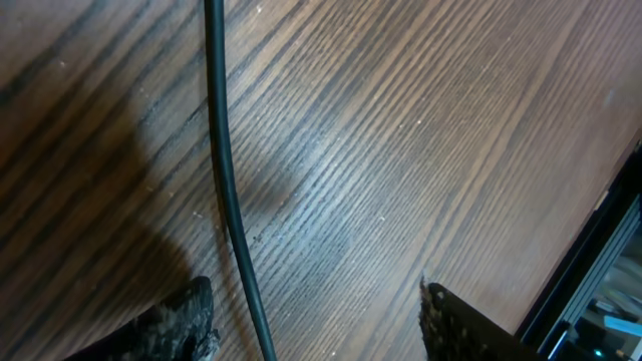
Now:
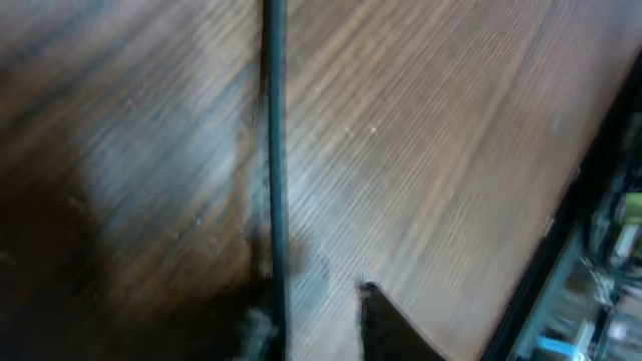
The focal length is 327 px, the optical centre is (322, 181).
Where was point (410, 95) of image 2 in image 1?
[449, 92]
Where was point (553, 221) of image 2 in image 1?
[607, 193]
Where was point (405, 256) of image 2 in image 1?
[448, 222]
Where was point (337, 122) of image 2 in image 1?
[389, 120]
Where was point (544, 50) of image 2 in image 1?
[590, 29]
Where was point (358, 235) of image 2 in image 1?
[407, 205]
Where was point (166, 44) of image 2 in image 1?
[278, 84]
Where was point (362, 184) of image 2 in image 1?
[409, 165]
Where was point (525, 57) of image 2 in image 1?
[566, 40]
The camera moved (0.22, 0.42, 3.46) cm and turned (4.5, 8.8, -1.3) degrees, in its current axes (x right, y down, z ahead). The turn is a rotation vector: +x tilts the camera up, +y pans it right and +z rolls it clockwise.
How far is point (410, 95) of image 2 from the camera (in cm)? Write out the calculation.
In image 1: (449, 92)
Lens distortion: small
Without the rotation = (449, 92) rotated by (-4.5, -8.8, 1.3) degrees = (394, 125)
Disparity in y = 125 - 95 = 30 px
Pixels from centre = 125 - 181 = -56 px
Depth = (focal length · move down - pixels from centre · move ahead) / disparity = (327 · 0.42 - (-56) · 3.46) / 30 = (137.34 - (-193.76)) / 30 = 331.1 / 30 = 11.0 cm
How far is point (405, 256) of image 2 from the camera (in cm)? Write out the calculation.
In image 1: (448, 222)
Lens distortion: small
Without the rotation = (448, 222) rotated by (-4.5, -8.8, 1.3) degrees = (393, 248)
Disparity in x = 393 - 405 = -12 px
Pixels from centre = 393 - 322 = 71 px
Depth = (focal length · move right - pixels from centre · move ahead) / disparity = (327 · 0.22 - 71 · 3.46) / (-12) = (71.94 - 245.66) / (-12) = -173.72 / (-12) = 14.5 cm
